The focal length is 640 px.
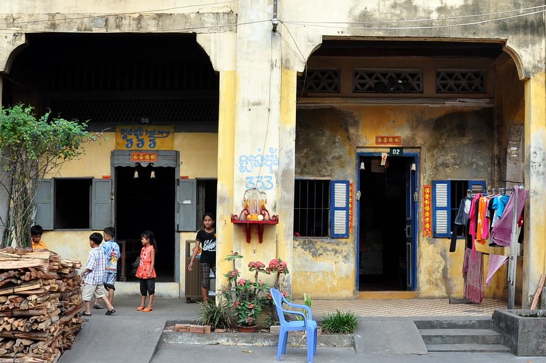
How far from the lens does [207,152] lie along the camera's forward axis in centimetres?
1236

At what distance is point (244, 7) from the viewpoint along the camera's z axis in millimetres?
9999

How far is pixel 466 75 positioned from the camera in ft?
41.2

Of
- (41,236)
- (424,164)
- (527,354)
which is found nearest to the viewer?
(527,354)

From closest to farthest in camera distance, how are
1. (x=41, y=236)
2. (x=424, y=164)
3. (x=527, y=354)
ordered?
(x=527, y=354) → (x=41, y=236) → (x=424, y=164)

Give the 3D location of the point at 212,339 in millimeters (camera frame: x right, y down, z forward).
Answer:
(-892, 2312, 9185)

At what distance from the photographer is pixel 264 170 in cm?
974

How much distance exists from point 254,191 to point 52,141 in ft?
10.1

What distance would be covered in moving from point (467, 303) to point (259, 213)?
4.49m

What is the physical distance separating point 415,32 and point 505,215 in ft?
10.7

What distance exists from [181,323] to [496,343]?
4646mm

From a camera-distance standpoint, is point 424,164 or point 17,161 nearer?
point 17,161

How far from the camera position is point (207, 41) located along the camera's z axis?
10.1 metres

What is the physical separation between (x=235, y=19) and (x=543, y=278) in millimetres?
6243

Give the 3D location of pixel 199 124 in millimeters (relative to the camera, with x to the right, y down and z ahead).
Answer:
(-1428, -1087, 12283)

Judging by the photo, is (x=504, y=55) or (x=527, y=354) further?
(x=504, y=55)

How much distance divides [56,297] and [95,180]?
15.8 ft

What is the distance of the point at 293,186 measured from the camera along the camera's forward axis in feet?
33.0

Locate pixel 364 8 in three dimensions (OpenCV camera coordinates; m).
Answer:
(1.44, -2.70, 10.15)

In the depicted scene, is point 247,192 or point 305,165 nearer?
point 247,192

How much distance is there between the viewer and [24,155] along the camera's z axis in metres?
9.49

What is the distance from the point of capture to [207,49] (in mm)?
10060

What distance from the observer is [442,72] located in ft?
41.3
